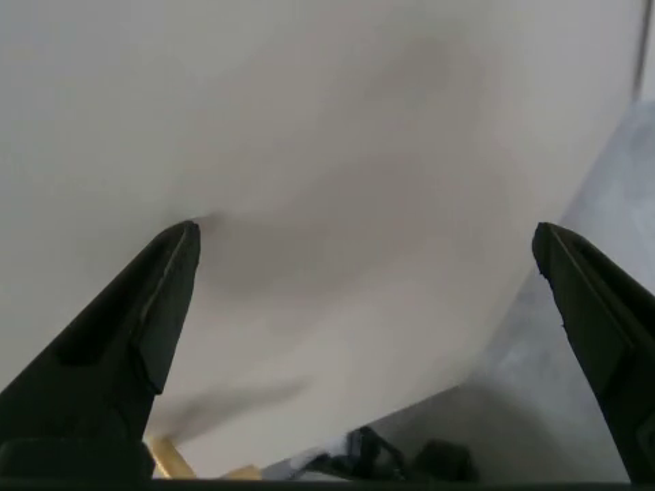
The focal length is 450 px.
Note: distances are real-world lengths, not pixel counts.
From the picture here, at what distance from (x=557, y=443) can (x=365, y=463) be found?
288 millimetres

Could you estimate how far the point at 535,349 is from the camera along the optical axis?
24.95 inches

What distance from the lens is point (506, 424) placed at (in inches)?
25.25

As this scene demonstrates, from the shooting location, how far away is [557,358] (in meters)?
0.617

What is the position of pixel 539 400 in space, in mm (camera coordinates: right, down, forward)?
(301, 219, 622)

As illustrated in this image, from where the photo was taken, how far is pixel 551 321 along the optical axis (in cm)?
62.9

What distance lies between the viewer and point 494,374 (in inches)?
25.91

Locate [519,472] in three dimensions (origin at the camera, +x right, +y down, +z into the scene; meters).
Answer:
(0.272, 0.322, 0.621)

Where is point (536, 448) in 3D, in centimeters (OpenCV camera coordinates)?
(29.5, 28.5, 61.8)

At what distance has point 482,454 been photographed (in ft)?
2.126

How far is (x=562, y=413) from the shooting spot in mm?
605

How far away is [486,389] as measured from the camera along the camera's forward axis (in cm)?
66.1

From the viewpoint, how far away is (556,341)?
62.3cm
